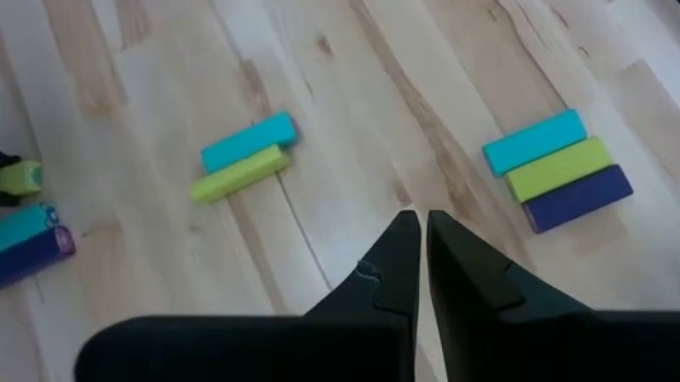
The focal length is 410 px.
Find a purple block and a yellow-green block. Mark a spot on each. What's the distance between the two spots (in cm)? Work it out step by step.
Purple block: at (597, 190), depth ≈ 30.0 cm
Yellow-green block: at (579, 160), depth ≈ 30.5 cm
Difference in the image plane ≈ 2.5 cm
Depth difference = 30.5 - 30.0 = 0.5 cm
Total distance = √(difference in the image plane² + depth difference²) = √(2.5² + 0.5²) = 2.5 cm
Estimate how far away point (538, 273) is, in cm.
30.5
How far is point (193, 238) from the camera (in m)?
0.33
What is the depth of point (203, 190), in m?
0.31
